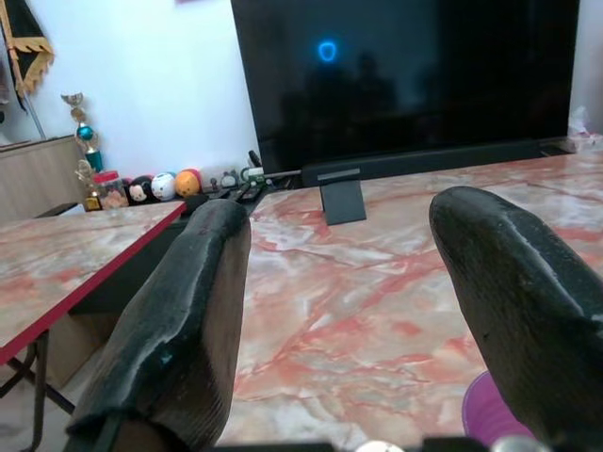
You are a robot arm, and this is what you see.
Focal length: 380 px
What distance separates the surface at (273, 226) from the camera?
A) 679 millimetres B) 1282 millimetres C) 360 millimetres

A

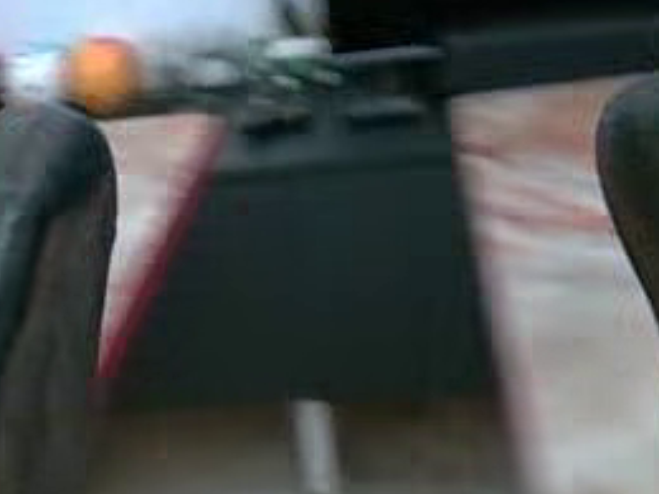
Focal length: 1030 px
What distance separates the surface at (652, 173) from the camera?
A) 50 millimetres B) 97 millimetres

B

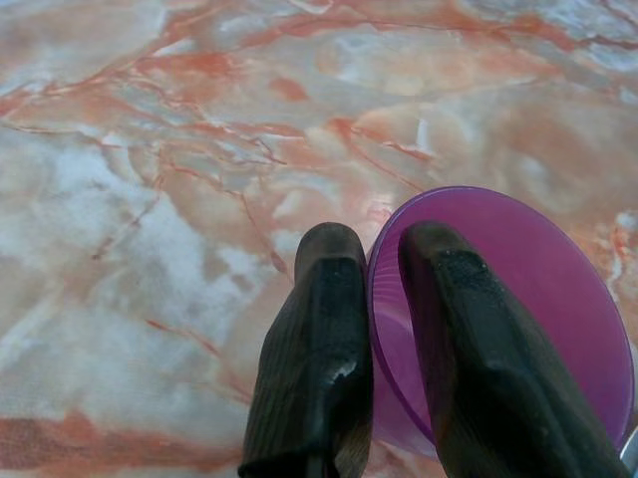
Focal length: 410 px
What distance separates the surface at (616, 48) from the camera?
A) 139 millimetres B) 375 millimetres C) 84 millimetres D) 228 millimetres

B

